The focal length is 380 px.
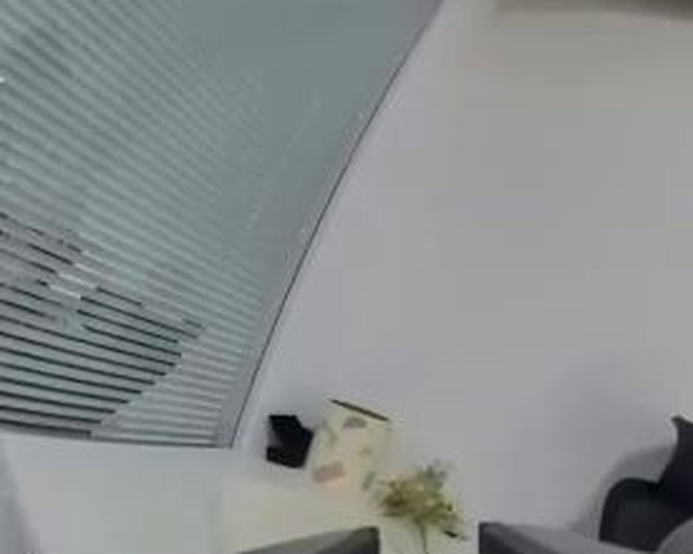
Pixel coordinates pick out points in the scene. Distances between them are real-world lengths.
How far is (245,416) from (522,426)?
2.127 feet

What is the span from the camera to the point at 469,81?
1.248 metres

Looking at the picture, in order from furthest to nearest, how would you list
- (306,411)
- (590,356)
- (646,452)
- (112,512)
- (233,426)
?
(306,411), (233,426), (590,356), (646,452), (112,512)

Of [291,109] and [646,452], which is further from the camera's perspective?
[291,109]

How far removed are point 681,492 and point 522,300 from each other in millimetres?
557

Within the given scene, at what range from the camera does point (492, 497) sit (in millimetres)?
724

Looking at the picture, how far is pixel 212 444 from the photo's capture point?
82.7 cm

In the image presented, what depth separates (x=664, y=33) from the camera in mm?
921

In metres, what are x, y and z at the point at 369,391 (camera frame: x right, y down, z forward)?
(0.056, 0.311, 1.003)

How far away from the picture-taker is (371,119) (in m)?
1.046

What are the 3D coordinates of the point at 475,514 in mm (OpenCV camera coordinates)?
(282, 548, 727)

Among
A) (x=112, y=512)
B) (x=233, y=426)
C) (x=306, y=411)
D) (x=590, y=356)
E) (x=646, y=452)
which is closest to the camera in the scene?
(x=112, y=512)

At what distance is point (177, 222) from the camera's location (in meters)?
0.712

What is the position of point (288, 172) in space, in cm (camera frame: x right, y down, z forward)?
(-13.4, -23.9, 88.6)

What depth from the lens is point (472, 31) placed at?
4.314 feet

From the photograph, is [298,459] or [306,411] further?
[306,411]

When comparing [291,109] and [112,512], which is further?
[291,109]

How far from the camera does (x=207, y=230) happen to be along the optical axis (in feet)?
2.506

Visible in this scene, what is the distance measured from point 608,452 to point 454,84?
1260 millimetres

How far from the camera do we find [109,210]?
0.611 meters

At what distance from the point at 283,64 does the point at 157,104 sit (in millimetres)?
299

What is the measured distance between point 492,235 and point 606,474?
2.186 feet

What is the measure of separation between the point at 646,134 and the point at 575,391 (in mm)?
750
